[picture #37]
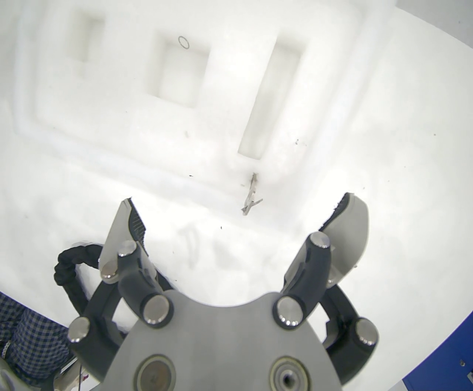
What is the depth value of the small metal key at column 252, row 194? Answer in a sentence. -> The small metal key at column 252, row 194 lies at roughly 16.8 cm from the camera.
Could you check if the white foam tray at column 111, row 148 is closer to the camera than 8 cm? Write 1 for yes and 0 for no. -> 0
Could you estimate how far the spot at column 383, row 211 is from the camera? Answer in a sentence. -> The z-distance from the camera to the spot at column 383, row 211 is 19.0 cm.
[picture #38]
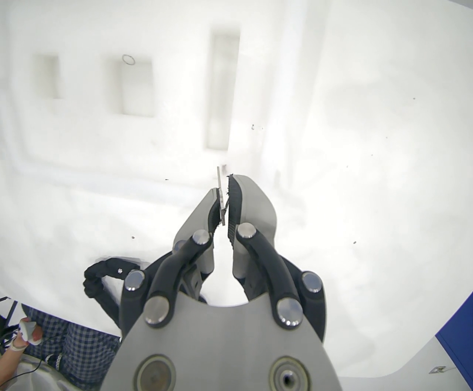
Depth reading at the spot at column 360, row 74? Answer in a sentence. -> The spot at column 360, row 74 has a depth from the camera of 15.6 cm.
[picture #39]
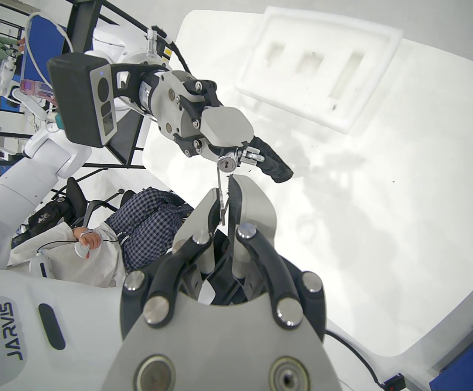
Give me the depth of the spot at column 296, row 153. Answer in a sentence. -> The distance from the camera to the spot at column 296, row 153 is 42.8 cm.
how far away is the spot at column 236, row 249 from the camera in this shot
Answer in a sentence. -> The distance from the camera to the spot at column 236, row 249 is 8.9 cm.
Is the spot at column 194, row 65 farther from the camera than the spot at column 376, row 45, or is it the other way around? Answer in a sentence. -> Between the spot at column 194, row 65 and the spot at column 376, row 45, the more distant from the lens is the spot at column 194, row 65.
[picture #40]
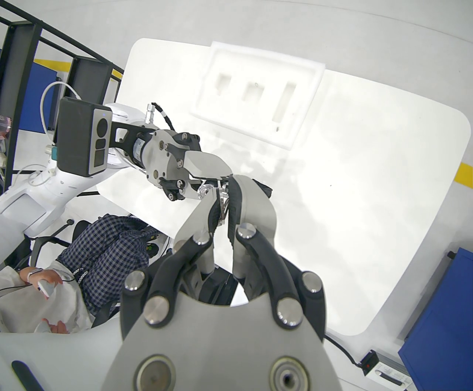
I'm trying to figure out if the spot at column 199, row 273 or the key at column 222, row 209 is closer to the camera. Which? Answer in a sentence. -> In the comparison between the spot at column 199, row 273 and the key at column 222, row 209, the closer to the camera is the spot at column 199, row 273.
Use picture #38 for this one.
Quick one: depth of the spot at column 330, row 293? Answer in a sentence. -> Seen from the camera, the spot at column 330, row 293 lies at a depth of 25.1 cm.
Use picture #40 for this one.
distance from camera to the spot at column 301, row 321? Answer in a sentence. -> The picture puts the spot at column 301, row 321 at a depth of 5.1 cm.
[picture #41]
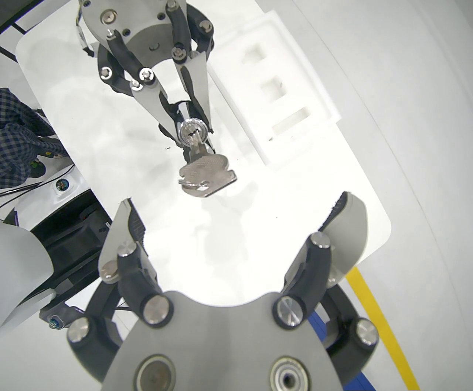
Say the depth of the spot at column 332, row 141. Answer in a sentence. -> In this image, the depth of the spot at column 332, row 141 is roughly 44.8 cm.
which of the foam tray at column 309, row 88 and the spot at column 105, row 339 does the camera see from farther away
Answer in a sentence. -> Between the foam tray at column 309, row 88 and the spot at column 105, row 339, the more distant from the lens is the foam tray at column 309, row 88.
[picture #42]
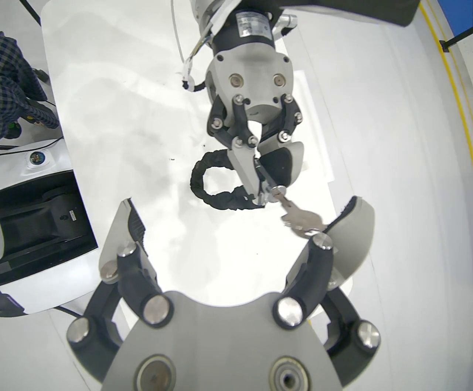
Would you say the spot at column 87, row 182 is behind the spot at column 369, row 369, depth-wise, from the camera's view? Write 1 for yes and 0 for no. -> 0
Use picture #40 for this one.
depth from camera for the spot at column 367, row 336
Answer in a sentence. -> From where the picture was taken, the spot at column 367, row 336 is about 94.0 cm away.
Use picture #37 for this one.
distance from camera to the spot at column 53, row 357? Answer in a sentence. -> The camera sees the spot at column 53, row 357 at a depth of 52.6 cm.
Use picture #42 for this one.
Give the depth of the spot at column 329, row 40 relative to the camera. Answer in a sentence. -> From the look of it, the spot at column 329, row 40 is 121.2 cm from the camera.
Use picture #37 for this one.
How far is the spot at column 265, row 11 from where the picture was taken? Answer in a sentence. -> Along the camera's viewing axis, the spot at column 265, row 11 is 12.8 cm out.
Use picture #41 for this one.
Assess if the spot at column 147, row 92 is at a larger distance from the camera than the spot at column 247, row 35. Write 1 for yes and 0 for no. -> 0
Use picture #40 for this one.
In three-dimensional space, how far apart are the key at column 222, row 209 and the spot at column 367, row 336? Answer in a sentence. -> The vector from the key at column 222, row 209 to the spot at column 367, row 336 has a length of 143.7 cm.
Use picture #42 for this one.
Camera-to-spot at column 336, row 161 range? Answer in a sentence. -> Along the camera's viewing axis, the spot at column 336, row 161 is 120.7 cm out.
